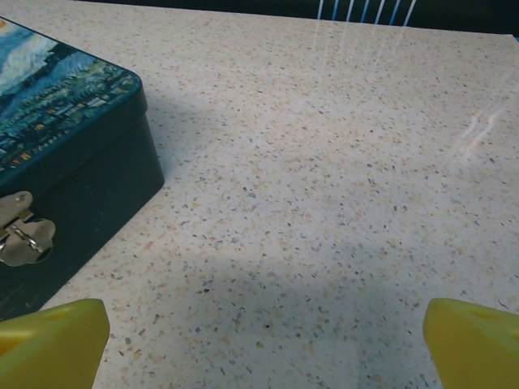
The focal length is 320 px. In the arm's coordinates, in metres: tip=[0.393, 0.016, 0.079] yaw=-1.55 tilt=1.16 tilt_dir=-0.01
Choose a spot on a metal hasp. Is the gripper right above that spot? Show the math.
Metal hasp: at (26, 235)
Where the gripper would land: (255, 368)
Error right in the picture ≈ -0.096 m
Error up in the picture ≈ 0.039 m
Picture right, in the arm's axes = (cos(yaw), sin(yaw)) = (cos(-1.55), sin(-1.55)) = (0.021, -1.000)
Picture up, in the arm's axes = (-sin(yaw), cos(yaw)) = (1.000, 0.021)
Move = error right * picture right + error up * picture up = -0.096 * (0.021, -1.000) + 0.039 * (1.000, 0.021) = (0.037, 0.097) m
Goal = tip + move = (0.393, 0.016) + (0.037, 0.097) = (0.430, 0.113) m
Distance to move = sqrt(0.037^2 + 0.097^2) = 0.104 m
Lined up (within 0.02 m)? 0.104 >= 0.02, so no
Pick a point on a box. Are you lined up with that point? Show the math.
Box: at (78, 151)
Where the gripper would land: (255, 368)
Error right in the picture ≈ -0.080 m
Error up in the picture ≈ 0.070 m
Picture right, in the arm's axes = (cos(yaw), sin(yaw)) = (cos(-1.55), sin(-1.55)) = (0.021, -1.000)
Picture up, in the arm's axes = (-sin(yaw), cos(yaw)) = (1.000, 0.021)
Move = error right * picture right + error up * picture up = -0.080 * (0.021, -1.000) + 0.070 * (1.000, 0.021) = (0.068, 0.081) m
Goal = tip + move = (0.393, 0.016) + (0.068, 0.081) = (0.461, 0.097) m
Distance to move = sqrt(0.068^2 + 0.081^2) = 0.106 m
Lined up (within 0.02 m)? 0.106 >= 0.02, so no
